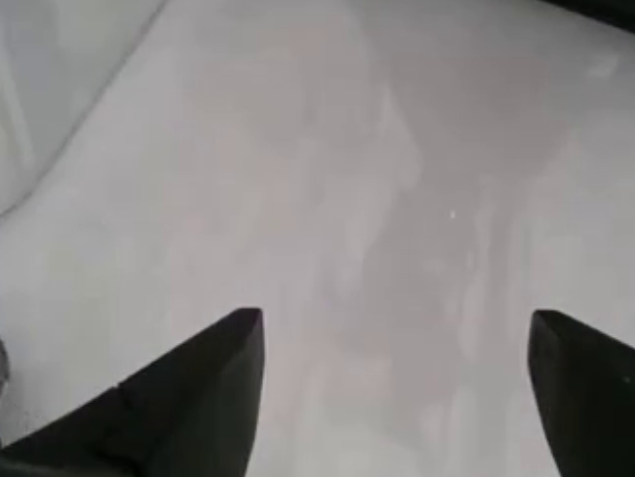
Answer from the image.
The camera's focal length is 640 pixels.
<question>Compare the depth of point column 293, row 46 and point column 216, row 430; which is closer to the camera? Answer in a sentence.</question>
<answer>Pretty sure it's point column 216, row 430.</answer>
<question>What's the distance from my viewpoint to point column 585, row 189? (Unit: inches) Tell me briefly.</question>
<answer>Approximately 11.0 inches.</answer>
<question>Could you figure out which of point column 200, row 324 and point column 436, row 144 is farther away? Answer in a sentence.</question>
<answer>I'd go with point column 436, row 144.</answer>
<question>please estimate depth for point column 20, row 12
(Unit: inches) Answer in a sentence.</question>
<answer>That's 10.7 inches.</answer>
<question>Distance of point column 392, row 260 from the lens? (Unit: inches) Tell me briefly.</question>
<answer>About 9.5 inches from the camera.</answer>
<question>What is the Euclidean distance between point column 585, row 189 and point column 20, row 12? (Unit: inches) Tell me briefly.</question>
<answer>Looks like 10.1 inches.</answer>
